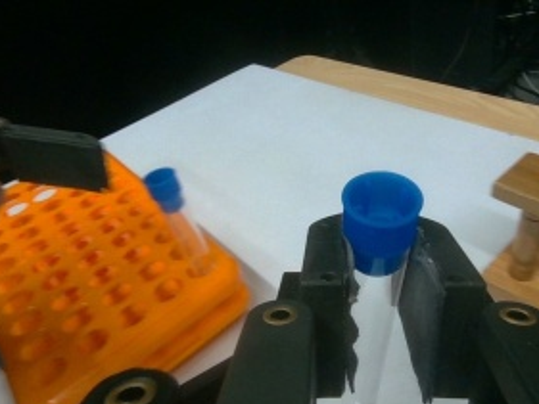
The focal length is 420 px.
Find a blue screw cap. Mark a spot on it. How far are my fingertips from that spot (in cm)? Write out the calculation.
Where the fingertips would meet: at (366, 253), depth ≈ 11.2 cm
Blue screw cap: at (162, 184), depth ≈ 20.1 cm
Ahead = object depth - fingertip depth = 20.1 - 11.2 = 8.9 cm
Right of the fingertips ≈ -9.1 cm
Down from the fingertips ≈ -2.8 cm
Distance = √(ahead² + right² + down²) = √(8.9² + (-9.1)² + (-2.8)²) = 13.0 cm
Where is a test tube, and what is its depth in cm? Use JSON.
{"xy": [382, 200], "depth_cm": 7.9}
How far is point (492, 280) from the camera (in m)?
0.248
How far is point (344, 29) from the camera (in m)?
1.571
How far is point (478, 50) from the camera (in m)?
1.494
